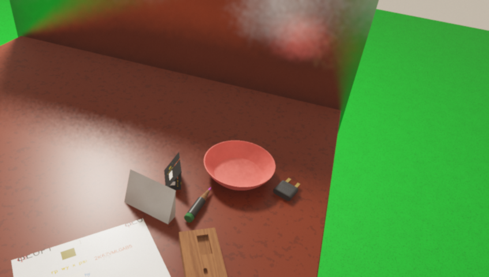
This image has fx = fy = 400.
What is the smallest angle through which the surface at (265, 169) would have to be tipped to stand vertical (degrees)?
about 42°
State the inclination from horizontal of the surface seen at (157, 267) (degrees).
about 0°
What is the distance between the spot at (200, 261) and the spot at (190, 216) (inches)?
about 4.1 in
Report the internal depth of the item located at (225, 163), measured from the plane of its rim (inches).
about 1.2 in
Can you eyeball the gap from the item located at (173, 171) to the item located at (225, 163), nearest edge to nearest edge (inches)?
about 1.9 in
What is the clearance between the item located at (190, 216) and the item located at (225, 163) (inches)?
about 0.6 in
